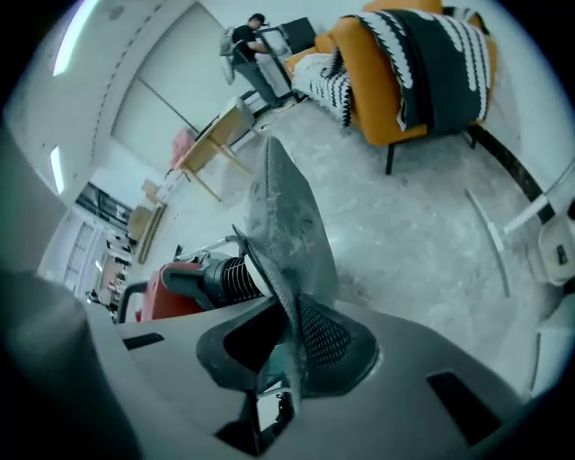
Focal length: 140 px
Please verify whether the lens is less than 9 cm from the black ribbed tube located at (235, 278). Reply YES or NO.
Answer:
NO
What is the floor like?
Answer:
The floor is smooth, pale grey and slightly mottled, in a bright indoor room.
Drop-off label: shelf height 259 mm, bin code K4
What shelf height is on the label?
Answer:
259 mm
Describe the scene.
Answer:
A gripper holds up a piece of grey fabric in a bright indoor room with a pale floor. An orange sofa draped with dark and white patterned blankets stands at the back, near a wooden table. A person in dark clothes and a cap is standing in the background.
For the log: distance between the spot at pixel (402, 253) and the spot at pixel (315, 167), in cm? Just the number.
Answer:
58.2
Calculate the distance from the black ribbed tube located at (235, 278) to the spot at pixel (263, 104). Report lengths in cm. Just the number.
Answer:
299.9
How much more remote from the camera is the spot at pixel (349, 296) than the spot at pixel (279, 260), in cm? Just the number.
Answer:
28.0
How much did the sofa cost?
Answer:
I can't tell the sofa's price from the photo.
